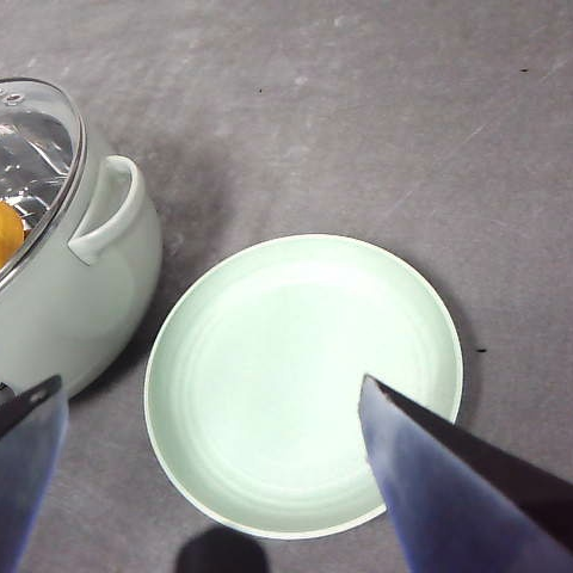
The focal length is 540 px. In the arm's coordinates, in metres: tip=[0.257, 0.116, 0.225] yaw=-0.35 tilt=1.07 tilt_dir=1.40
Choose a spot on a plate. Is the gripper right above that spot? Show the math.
Plate: pixel (300, 382)
Spot straight below the gripper: (333, 565)
Offset right in the picture ≈ -0.006 m
Offset up in the picture ≈ 0.106 m
Picture right, in the arm's axes = (cos(yaw), sin(yaw)) = (cos(-0.35), sin(-0.35)) = (0.939, -0.343)
Picture up, in the arm's axes = (-sin(yaw), cos(yaw)) = (0.343, 0.939)
Move = offset right * picture right + offset up * picture up = -0.006 * (0.939, -0.343) + 0.106 * (0.343, 0.939) = (0.031, 0.102) m
New position = tip + move = (0.257, 0.116) + (0.031, 0.102) = (0.288, 0.218) m
Length of the move = sqrt(0.031^2 + 0.102^2) = 0.107 m
Lined up (within 0.02 m)? 0.107 >= 0.02, so no
